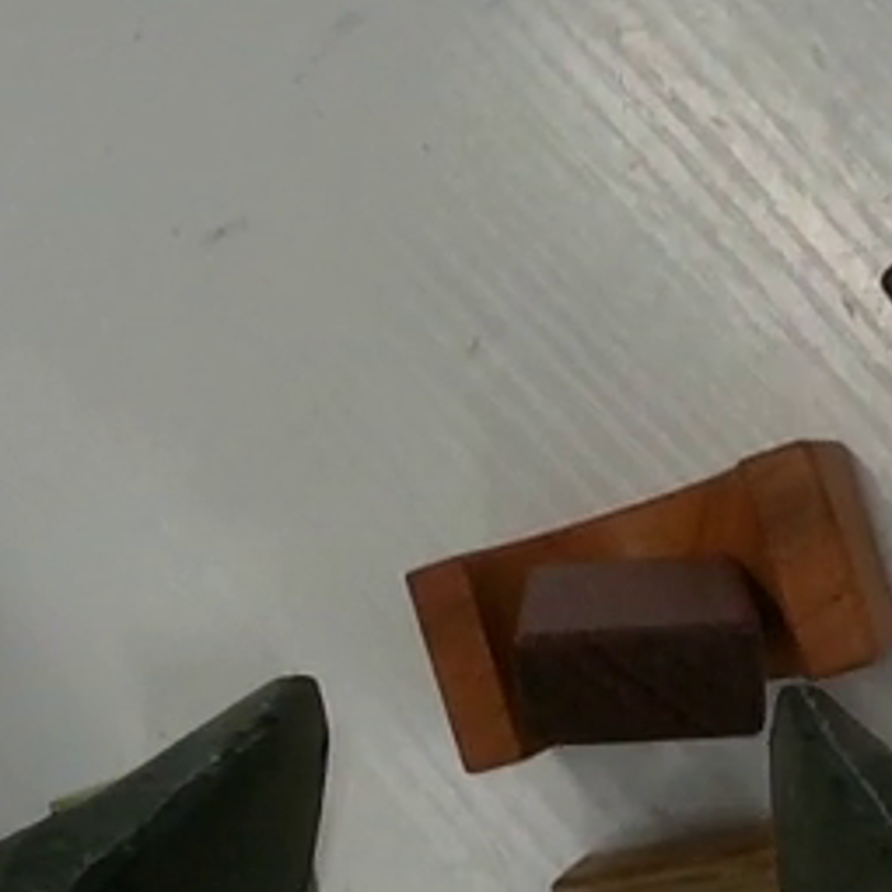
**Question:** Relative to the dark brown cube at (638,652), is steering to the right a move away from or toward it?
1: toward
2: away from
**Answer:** 1

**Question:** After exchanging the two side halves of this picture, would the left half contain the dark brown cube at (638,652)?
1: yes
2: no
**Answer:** 1

